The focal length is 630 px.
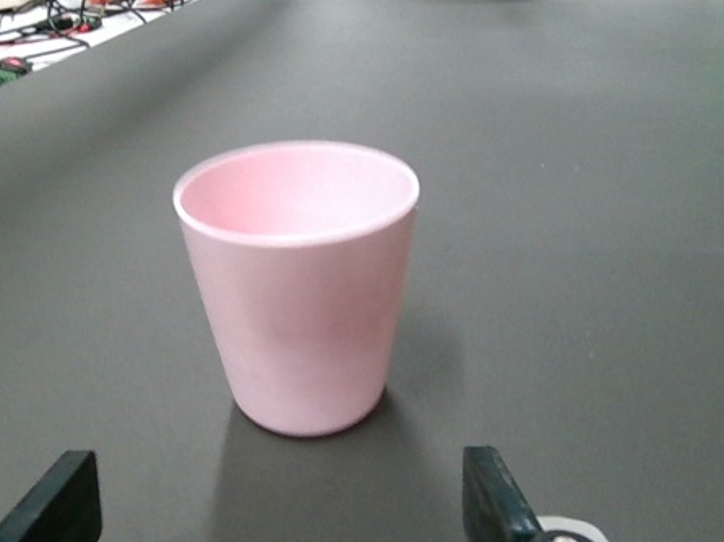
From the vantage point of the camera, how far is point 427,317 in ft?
0.910

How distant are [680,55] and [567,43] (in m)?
0.129

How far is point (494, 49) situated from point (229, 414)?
0.637 meters

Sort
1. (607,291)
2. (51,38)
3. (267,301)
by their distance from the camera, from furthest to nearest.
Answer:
(51,38) → (607,291) → (267,301)

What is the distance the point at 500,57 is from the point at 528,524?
667mm

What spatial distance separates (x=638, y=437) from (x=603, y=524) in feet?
0.136

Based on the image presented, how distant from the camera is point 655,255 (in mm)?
322

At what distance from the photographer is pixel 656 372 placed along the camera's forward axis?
0.807 ft

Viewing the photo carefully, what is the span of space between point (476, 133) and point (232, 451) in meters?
0.346

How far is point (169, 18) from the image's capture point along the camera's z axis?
97.9 cm

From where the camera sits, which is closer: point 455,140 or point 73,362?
point 73,362

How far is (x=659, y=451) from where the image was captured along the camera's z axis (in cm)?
21.1

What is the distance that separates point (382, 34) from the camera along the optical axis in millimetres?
835

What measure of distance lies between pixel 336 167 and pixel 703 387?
15.7cm

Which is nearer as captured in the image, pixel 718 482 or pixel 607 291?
pixel 718 482

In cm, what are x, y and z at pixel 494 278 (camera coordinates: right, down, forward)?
(6.2, 0.3, 30.4)

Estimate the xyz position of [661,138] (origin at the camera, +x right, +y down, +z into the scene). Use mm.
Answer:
(220, -98, 473)

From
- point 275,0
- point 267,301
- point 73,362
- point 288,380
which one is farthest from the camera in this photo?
point 275,0

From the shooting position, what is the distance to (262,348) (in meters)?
0.191

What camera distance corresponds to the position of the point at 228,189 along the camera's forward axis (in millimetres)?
215

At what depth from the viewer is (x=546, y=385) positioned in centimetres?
23.9

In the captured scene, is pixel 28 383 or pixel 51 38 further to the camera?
pixel 51 38

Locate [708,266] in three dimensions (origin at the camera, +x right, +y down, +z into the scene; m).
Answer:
(0.167, -0.002, 0.313)
